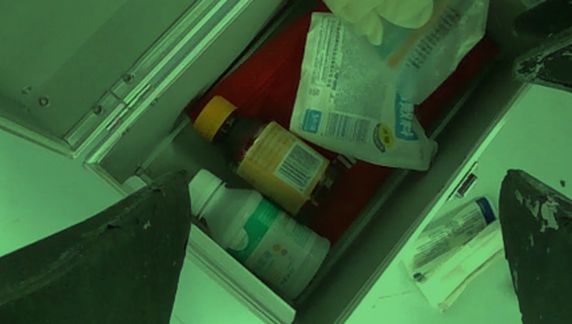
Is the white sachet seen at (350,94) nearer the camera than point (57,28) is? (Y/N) N
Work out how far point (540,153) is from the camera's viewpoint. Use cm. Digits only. 44.0
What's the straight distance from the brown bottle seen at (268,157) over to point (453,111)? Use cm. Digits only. 14.8
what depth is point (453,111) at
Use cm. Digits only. 42.0
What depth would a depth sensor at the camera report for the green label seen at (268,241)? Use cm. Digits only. 37.5
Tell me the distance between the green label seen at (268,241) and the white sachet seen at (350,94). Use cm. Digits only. 10.8
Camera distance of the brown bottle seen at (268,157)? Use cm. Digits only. 37.3
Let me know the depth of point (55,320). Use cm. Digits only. 8.7
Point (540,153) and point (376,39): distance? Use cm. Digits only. 18.0
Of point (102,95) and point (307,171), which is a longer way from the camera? point (307,171)
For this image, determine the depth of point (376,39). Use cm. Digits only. 36.0
